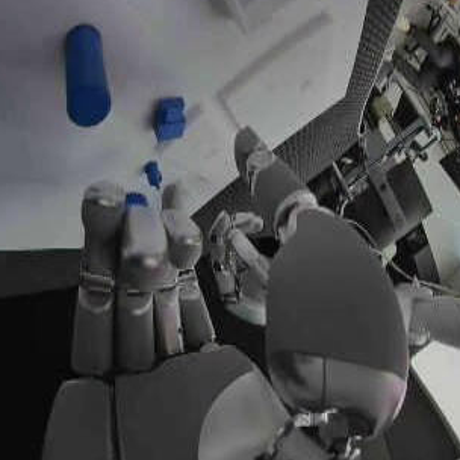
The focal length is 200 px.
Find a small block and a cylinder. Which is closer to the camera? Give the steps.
Small block: pixel (170, 118), depth: about 13.3 cm
Cylinder: pixel (87, 73), depth: about 5.3 cm
Comparison: 5.3 < 13.3
Closer: cylinder
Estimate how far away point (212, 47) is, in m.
0.112
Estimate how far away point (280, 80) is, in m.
0.162
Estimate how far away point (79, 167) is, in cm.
13.4
